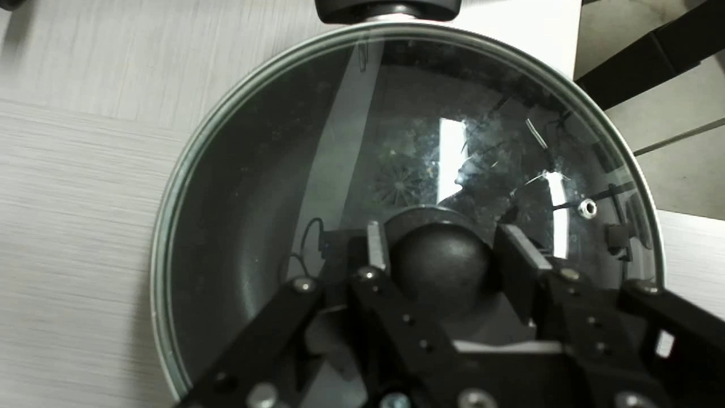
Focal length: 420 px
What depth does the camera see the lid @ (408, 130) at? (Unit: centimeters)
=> Its depth is about 19.9 centimeters.
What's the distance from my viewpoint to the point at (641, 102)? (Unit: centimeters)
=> Estimated at 133.5 centimeters.
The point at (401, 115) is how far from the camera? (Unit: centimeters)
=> It's about 20.0 centimeters away.
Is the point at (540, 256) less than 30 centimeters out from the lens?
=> yes
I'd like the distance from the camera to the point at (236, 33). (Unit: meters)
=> It's about 0.325 meters away.
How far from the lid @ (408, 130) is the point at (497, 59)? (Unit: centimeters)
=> roughly 5.5 centimeters
